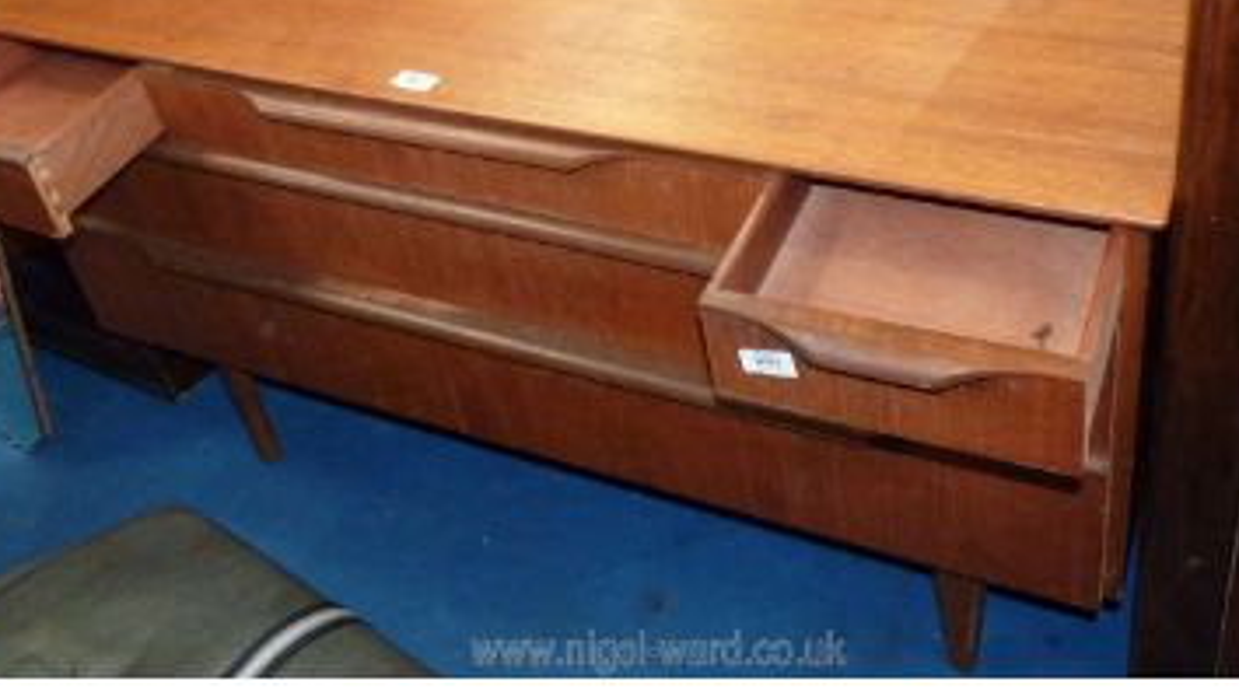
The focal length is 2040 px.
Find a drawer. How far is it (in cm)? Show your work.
Location: (421, 260)
Opposite edges: (106, 190), (694, 323)
Apparent size = sqrt((694 - 106)^2 + (323 - 190)^2) = 603 px
Actual size: about 60.6 cm
Depth = focal length * actual size / apparent size = 2040 * 60.6 / 603 = 205.0 cm
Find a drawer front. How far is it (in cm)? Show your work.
Location: (628, 428)
Opposite edges: (82, 281), (1121, 543)
Apparent size = sqrt((1121 - 82)^2 + (543 - 281)^2) = 1072 px
Actual size: about 107.2 cm
Depth = focal length * actual size / apparent size = 2040 * 107.2 / 1072 = 204.0 cm
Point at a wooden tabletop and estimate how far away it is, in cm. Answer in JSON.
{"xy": [663, 12], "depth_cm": 197.6}
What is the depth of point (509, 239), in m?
1.983
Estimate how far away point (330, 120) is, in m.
1.979
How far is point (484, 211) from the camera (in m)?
1.973
